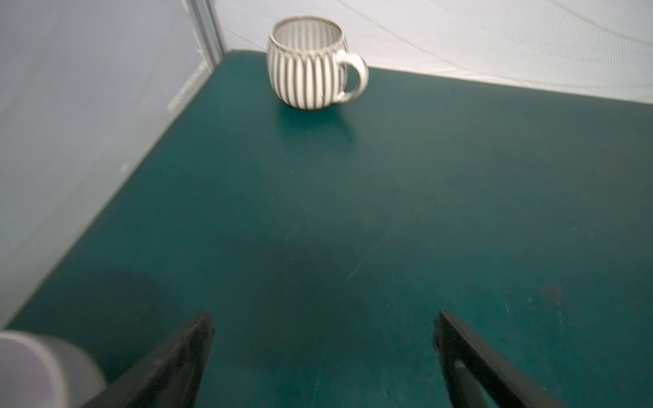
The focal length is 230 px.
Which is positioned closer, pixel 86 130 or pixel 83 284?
pixel 83 284

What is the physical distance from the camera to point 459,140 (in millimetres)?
267

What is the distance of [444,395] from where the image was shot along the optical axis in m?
0.143

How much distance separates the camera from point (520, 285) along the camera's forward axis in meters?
0.179

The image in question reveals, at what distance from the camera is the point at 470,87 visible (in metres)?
0.333

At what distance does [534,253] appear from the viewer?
0.193 meters

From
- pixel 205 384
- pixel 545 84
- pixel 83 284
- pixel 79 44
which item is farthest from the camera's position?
pixel 545 84

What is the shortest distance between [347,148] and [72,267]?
0.862ft

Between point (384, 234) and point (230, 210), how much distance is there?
14.2 cm

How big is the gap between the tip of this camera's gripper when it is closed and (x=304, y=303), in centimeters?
8.0

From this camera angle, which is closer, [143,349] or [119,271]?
[143,349]

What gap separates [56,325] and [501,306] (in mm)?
324

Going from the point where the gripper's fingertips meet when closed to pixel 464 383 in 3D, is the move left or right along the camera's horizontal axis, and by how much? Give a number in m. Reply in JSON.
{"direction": "right", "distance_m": 0.050}

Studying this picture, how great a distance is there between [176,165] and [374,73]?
0.970ft

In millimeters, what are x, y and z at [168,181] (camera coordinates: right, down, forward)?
(-157, -16, 231)

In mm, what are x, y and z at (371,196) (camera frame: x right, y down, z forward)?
(47, -2, 223)

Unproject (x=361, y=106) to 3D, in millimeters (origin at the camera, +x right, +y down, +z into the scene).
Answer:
(49, -113, 300)

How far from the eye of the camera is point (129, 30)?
0.878 ft

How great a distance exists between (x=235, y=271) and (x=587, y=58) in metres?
0.491

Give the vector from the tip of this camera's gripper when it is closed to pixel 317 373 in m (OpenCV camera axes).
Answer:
(-0.004, 0.056, 0.053)

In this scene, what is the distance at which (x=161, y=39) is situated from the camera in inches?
12.16

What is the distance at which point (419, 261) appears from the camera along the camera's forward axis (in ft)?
0.617

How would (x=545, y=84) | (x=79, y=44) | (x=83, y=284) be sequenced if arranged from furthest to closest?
1. (x=545, y=84)
2. (x=79, y=44)
3. (x=83, y=284)

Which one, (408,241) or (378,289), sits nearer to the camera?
(378,289)

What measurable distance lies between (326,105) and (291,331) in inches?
8.97

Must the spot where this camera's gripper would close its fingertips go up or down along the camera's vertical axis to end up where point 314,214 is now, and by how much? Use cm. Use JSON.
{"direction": "up", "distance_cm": 3.7}

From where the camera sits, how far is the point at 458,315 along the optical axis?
167mm
